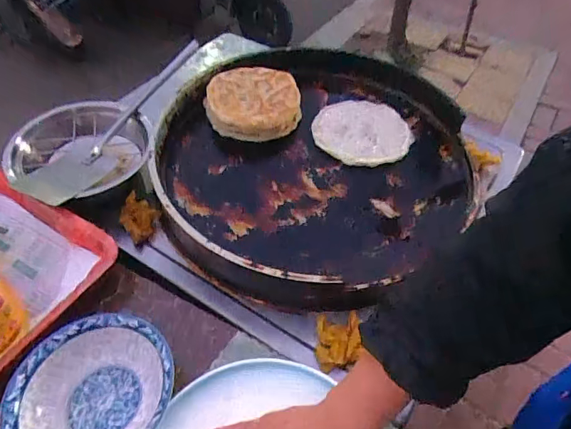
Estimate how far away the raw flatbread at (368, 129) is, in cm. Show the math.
Edge pixels: (311, 133), (412, 133)
True size ≈ 18.3 cm
Size in the image = 412 - 311 = 101 px
Focal length ≈ 430 px
Distance = focal length · true size / size in the image = 430 · 18.3 / 101 = 77.9 cm
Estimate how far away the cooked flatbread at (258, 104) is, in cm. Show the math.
Edge pixels: (203, 104), (300, 104)
True size ≈ 18.1 cm
Size in the image = 300 - 203 = 97 px
Distance = focal length · true size / size in the image = 430 · 18.1 / 97 = 80.2 cm
